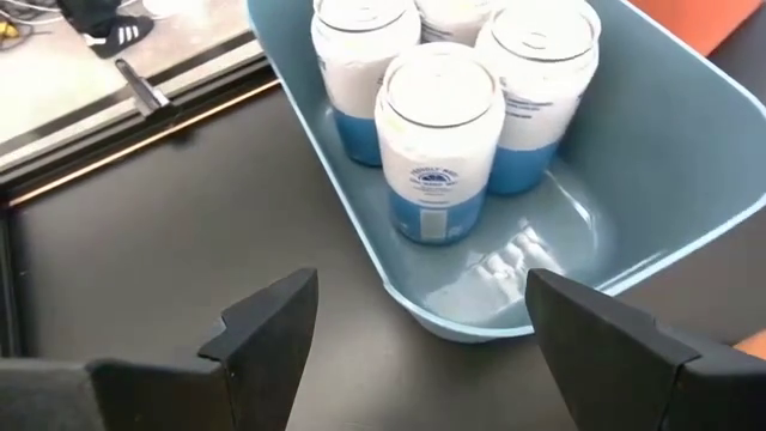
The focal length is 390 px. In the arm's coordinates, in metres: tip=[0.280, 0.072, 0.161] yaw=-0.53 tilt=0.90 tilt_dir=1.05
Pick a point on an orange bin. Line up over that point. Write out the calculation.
Orange bin: pixel (703, 19)
Going straight down, the gripper lands at: (406, 381)
Offset right in the picture: about 0.235 m
Offset up in the picture: about 0.247 m
Picture right, in the arm's axes = (cos(yaw), sin(yaw)) = (cos(-0.53), sin(-0.53)) = (0.863, -0.506)
Picture up, in the arm's axes = (-sin(yaw), cos(yaw)) = (0.506, 0.863)
Move = offset right * picture right + offset up * picture up = 0.235 * (0.863, -0.506) + 0.247 * (0.506, 0.863) = (0.328, 0.094) m
Goal = tip + move = (0.280, 0.072) + (0.328, 0.094) = (0.608, 0.166) m
Length of the move = sqrt(0.328^2 + 0.094^2) = 0.341 m
Lined up before moving (within 0.02 m)? 0.341 >= 0.02, so no
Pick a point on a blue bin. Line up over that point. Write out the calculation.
Blue bin: pixel (652, 184)
Going straight down, the gripper lands at: (406, 381)
Offset right in the picture: about 0.146 m
Offset up in the picture: about 0.095 m
Picture right, in the arm's axes = (cos(yaw), sin(yaw)) = (cos(-0.53), sin(-0.53)) = (0.863, -0.506)
Picture up, in the arm's axes = (-sin(yaw), cos(yaw)) = (0.506, 0.863)
Move = offset right * picture right + offset up * picture up = 0.146 * (0.863, -0.506) + 0.095 * (0.506, 0.863) = (0.174, 0.008) m
Goal = tip + move = (0.280, 0.072) + (0.174, 0.008) = (0.454, 0.080) m
Length of the move = sqrt(0.174^2 + 0.008^2) = 0.174 m
Lined up before moving (within 0.02 m)? 0.174 >= 0.02, so no
